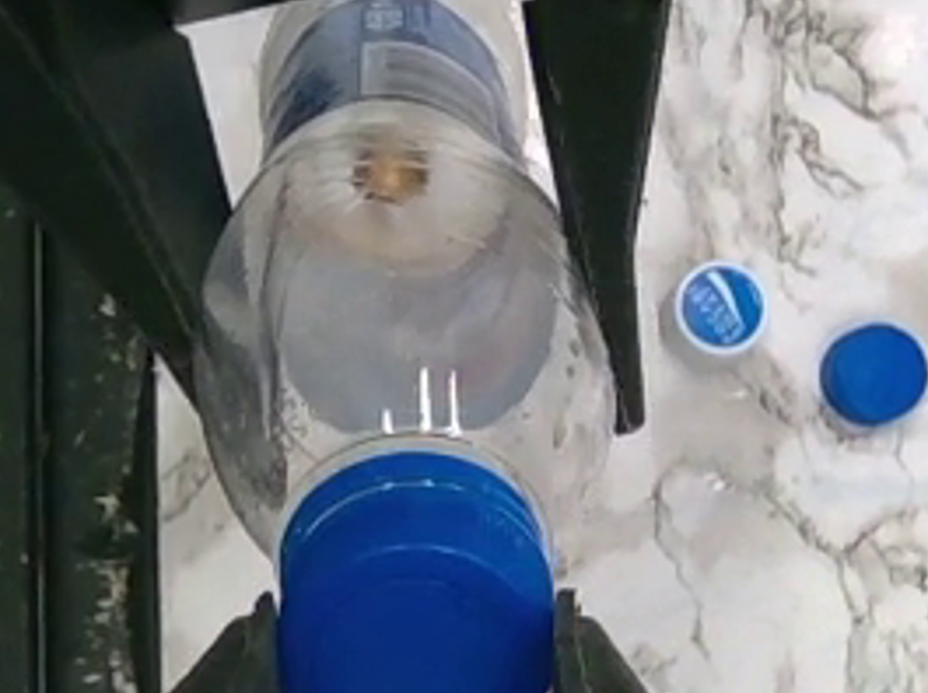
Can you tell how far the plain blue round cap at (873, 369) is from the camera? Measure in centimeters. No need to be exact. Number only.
41
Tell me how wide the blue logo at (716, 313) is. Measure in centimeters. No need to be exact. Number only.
3
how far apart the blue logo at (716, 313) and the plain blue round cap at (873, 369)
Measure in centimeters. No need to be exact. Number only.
5
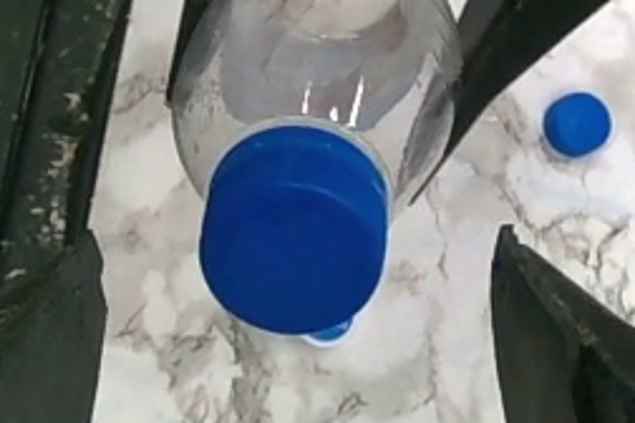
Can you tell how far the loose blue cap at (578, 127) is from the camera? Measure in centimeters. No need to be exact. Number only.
47
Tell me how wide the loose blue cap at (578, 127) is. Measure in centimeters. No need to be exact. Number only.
3
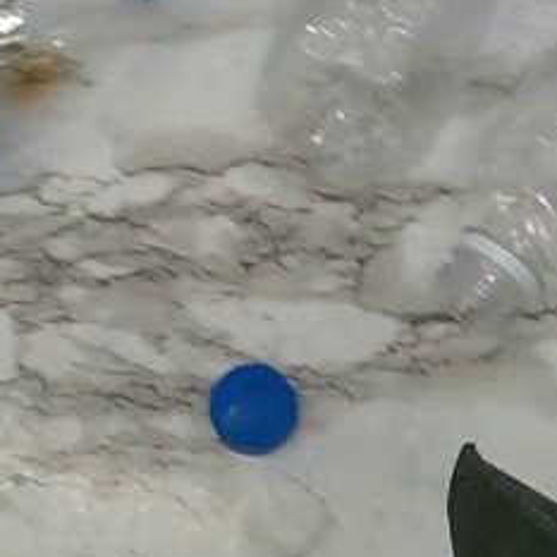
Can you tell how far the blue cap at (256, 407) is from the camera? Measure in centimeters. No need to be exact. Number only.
32
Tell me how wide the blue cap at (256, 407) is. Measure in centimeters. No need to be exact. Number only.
3
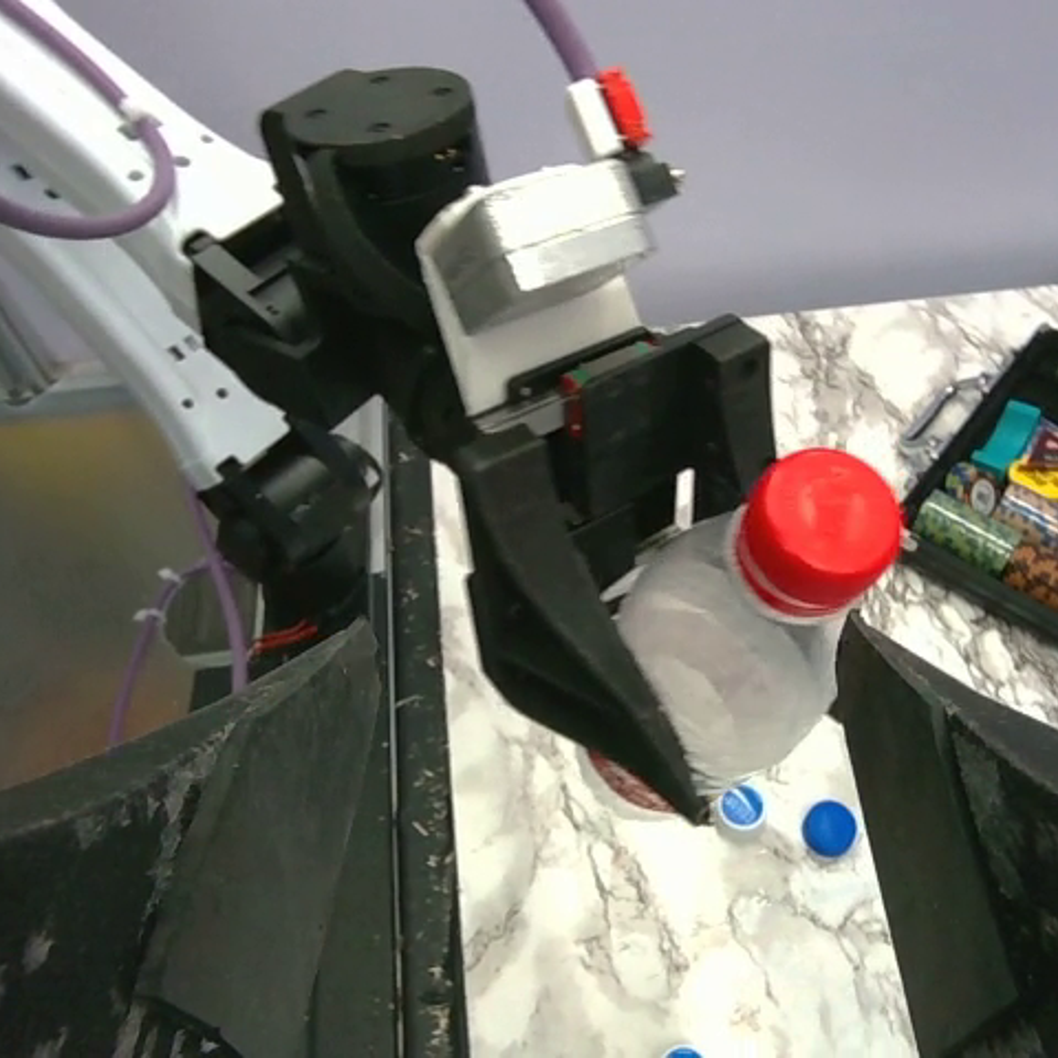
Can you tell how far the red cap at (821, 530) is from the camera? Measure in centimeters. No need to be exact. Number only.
17
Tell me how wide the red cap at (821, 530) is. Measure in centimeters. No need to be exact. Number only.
4
